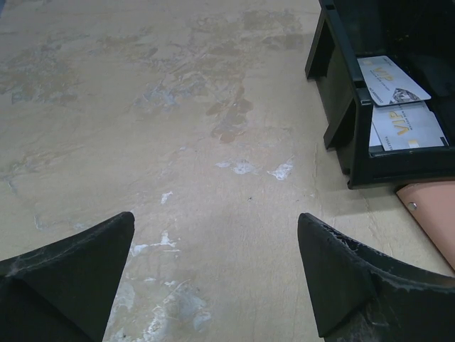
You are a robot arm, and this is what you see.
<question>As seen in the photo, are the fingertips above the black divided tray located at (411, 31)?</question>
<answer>No.</answer>
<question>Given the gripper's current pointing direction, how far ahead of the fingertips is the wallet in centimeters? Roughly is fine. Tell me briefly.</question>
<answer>5 centimetres ahead.</answer>
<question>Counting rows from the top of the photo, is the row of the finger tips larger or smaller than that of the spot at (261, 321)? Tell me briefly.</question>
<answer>The row number is smaller for the finger tips.</answer>
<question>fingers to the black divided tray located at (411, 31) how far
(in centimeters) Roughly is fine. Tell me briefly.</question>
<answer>30 centimetres away.</answer>
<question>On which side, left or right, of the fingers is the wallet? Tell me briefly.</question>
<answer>Right.</answer>
